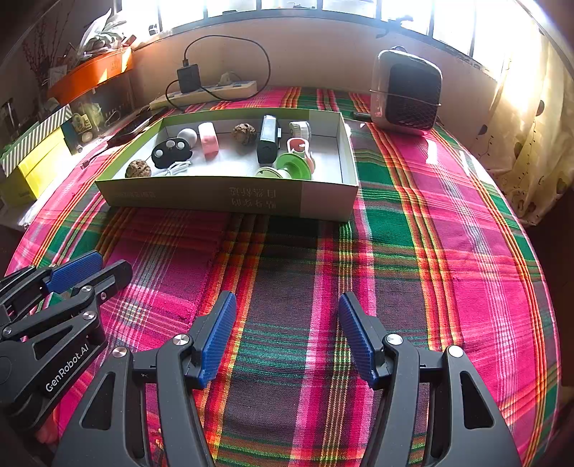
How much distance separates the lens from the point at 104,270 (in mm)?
107

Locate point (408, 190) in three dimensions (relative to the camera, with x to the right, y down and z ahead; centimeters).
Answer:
(12.2, -4.9, 19.0)

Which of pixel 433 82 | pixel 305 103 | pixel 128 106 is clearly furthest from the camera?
pixel 128 106

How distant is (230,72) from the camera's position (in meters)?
0.390

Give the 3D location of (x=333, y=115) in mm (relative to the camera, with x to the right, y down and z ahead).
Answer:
(57, -147, 224)

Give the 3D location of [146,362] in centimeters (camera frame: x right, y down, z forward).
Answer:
(-5.1, 4.5, 6.0)

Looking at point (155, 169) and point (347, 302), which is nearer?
point (347, 302)

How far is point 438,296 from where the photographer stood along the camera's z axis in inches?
4.83

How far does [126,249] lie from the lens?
5.82 inches

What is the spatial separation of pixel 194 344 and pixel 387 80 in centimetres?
34.3

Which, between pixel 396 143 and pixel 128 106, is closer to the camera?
pixel 396 143

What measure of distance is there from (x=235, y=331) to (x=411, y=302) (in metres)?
0.110

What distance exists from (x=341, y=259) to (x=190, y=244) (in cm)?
10.7

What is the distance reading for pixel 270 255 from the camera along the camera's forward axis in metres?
0.145

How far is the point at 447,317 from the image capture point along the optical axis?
0.113 m

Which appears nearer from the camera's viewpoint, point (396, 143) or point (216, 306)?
point (216, 306)

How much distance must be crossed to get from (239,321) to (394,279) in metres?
0.102

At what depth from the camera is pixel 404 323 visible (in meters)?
0.114

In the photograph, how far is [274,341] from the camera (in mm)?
111

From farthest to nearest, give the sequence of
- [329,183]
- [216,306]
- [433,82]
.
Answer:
[433,82] > [329,183] > [216,306]

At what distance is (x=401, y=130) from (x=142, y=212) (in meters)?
0.358

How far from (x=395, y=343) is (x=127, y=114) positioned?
737 millimetres

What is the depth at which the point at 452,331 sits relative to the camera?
0.348 feet
